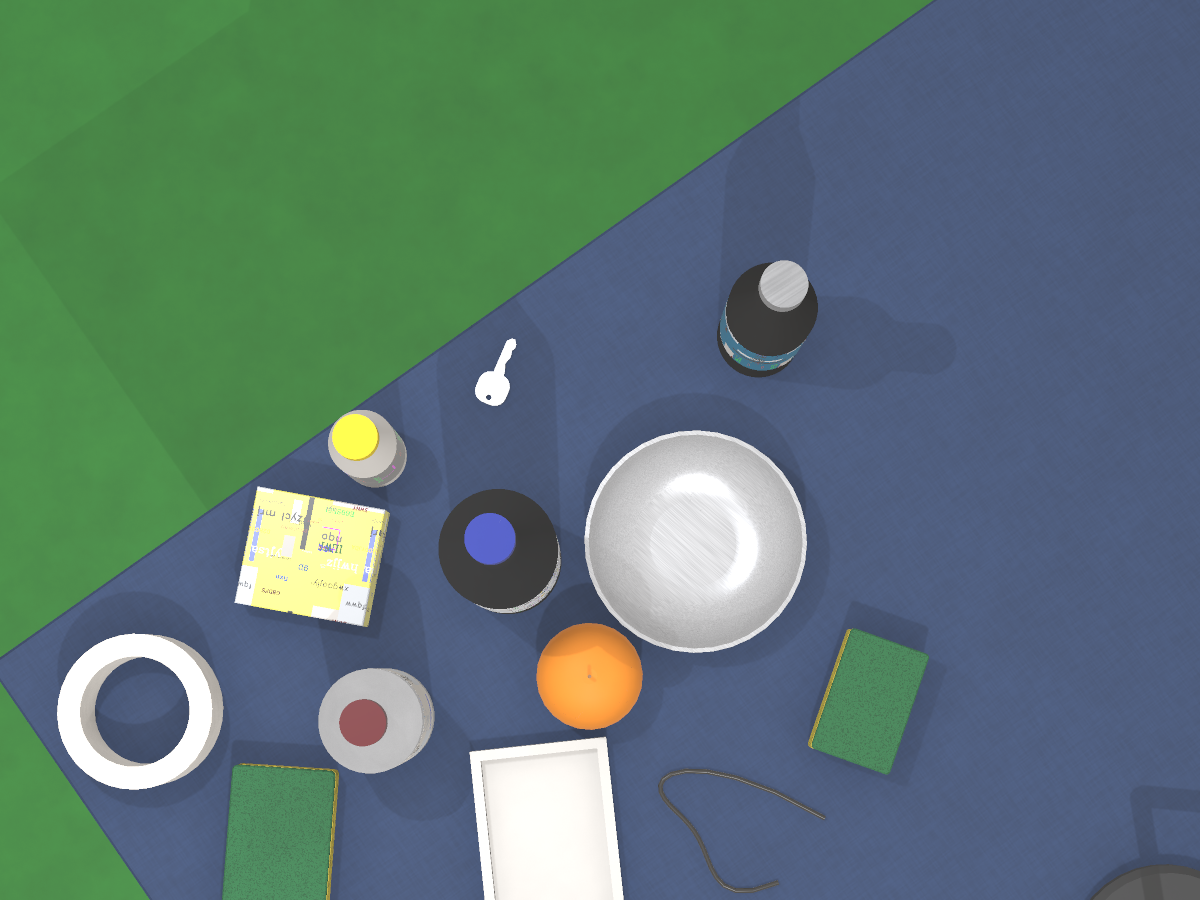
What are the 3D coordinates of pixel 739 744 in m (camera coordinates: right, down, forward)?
(0.099, 0.210, 1.643)

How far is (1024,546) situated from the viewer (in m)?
1.656

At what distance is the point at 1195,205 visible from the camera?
1.679m

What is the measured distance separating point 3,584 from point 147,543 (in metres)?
0.162

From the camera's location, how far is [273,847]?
63.23 inches

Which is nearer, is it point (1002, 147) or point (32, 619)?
point (1002, 147)

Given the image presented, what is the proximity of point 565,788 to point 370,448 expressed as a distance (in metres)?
0.297

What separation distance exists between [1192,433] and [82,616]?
80.9cm

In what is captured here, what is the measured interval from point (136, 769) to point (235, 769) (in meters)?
0.068

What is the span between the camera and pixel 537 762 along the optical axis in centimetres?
163.8

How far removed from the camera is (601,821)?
1.634 meters

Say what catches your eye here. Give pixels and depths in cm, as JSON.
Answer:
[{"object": "bottle", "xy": [500, 551], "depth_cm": 135.4}]

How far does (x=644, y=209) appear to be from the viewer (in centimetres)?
167.8

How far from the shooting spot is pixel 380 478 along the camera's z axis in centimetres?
160.1

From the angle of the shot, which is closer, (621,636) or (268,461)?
(621,636)

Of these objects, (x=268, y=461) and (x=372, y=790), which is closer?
(x=372, y=790)

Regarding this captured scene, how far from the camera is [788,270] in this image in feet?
4.726

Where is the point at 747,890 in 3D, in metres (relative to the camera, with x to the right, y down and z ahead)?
(0.104, 0.311, 1.630)
